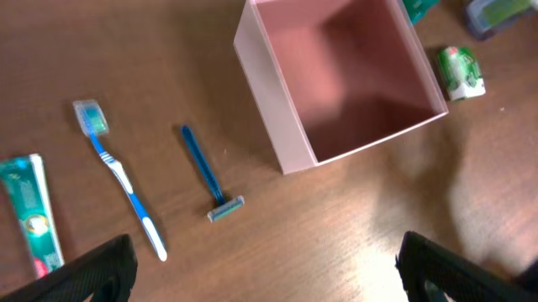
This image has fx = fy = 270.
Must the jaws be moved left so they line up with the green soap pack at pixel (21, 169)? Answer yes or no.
yes
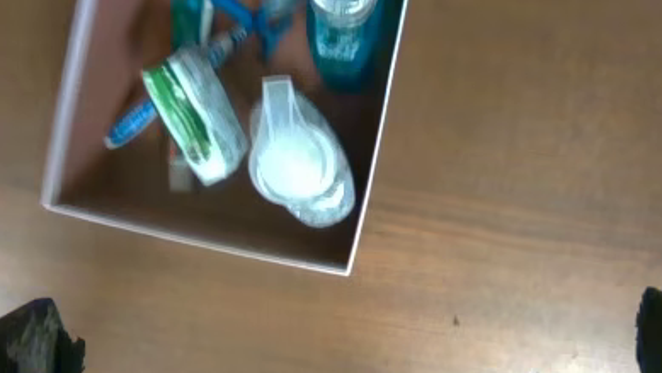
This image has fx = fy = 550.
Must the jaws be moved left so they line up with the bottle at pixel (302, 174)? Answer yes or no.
yes
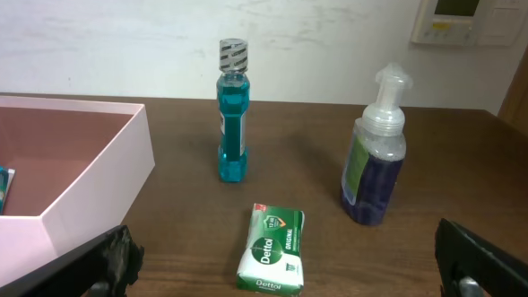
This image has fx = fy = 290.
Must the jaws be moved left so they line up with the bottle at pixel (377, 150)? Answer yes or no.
no
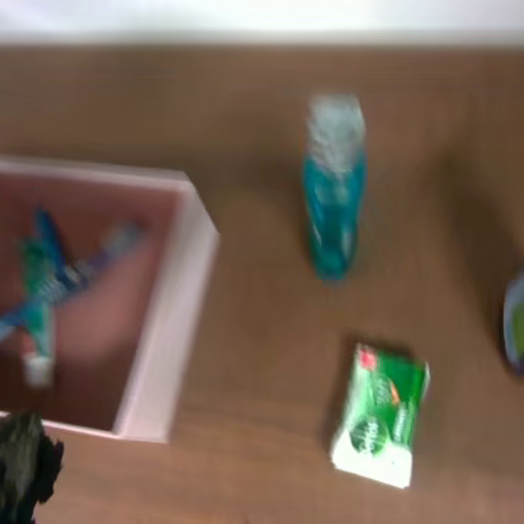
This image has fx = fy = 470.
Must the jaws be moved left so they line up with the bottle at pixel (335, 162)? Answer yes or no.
no
